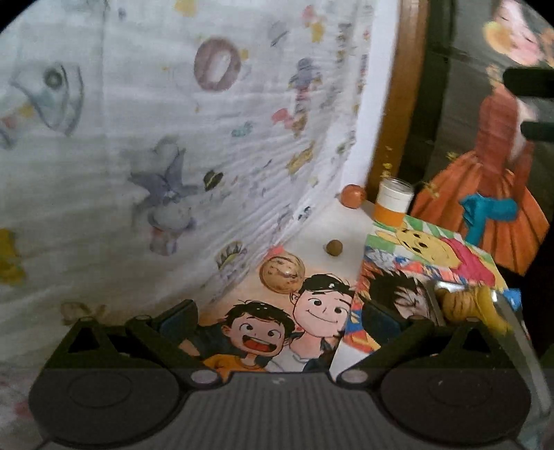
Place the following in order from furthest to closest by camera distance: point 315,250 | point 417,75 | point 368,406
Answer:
point 417,75
point 315,250
point 368,406

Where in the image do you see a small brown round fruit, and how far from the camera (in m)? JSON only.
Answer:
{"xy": [333, 248], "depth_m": 0.415}

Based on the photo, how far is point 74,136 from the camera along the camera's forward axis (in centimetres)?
7.4

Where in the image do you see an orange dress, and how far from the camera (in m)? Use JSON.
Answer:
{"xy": [492, 173], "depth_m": 0.629}

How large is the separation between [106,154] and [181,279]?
10.1 cm

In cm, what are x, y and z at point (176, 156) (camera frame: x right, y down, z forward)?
(-5.7, -4.6, 13.0)

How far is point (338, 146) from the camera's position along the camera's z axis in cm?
40.1

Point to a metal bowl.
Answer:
(512, 332)

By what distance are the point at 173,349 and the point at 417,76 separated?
717 millimetres

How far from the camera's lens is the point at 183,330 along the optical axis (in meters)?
0.119

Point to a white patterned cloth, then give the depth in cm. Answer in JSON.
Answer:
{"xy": [145, 145], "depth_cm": 11.0}

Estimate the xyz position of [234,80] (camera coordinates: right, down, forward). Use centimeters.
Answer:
(-2.8, -9.9, 13.7)

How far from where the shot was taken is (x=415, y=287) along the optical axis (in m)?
0.375

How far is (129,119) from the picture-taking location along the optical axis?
0.310 feet

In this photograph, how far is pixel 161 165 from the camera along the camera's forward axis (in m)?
0.124

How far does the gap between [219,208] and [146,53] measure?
0.393 feet

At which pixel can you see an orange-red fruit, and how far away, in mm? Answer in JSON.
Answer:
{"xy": [353, 196], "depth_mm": 610}

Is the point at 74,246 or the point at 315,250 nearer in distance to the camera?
the point at 74,246

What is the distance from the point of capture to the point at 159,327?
0.096m

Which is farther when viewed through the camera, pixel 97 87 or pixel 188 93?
pixel 188 93

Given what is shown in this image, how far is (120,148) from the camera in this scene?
0.319ft

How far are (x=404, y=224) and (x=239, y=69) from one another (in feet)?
1.918

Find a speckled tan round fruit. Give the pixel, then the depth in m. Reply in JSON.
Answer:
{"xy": [282, 273], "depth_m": 0.293}
